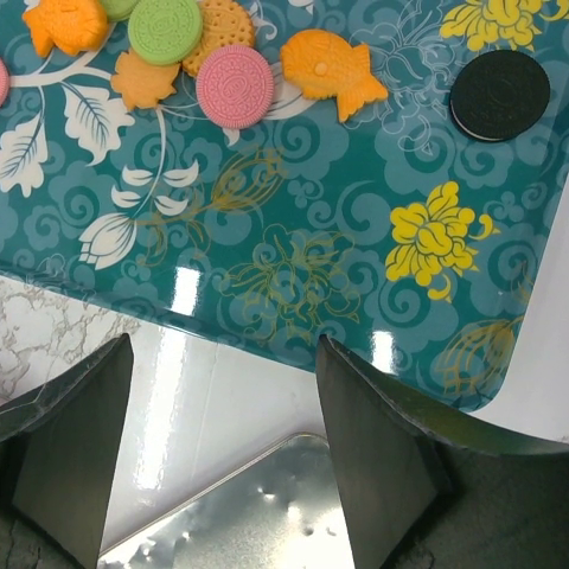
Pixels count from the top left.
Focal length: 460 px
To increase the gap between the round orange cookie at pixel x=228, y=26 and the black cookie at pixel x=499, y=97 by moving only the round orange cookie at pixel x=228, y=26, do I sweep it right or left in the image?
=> left
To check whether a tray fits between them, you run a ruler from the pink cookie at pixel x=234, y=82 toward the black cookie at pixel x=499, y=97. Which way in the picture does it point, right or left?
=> right
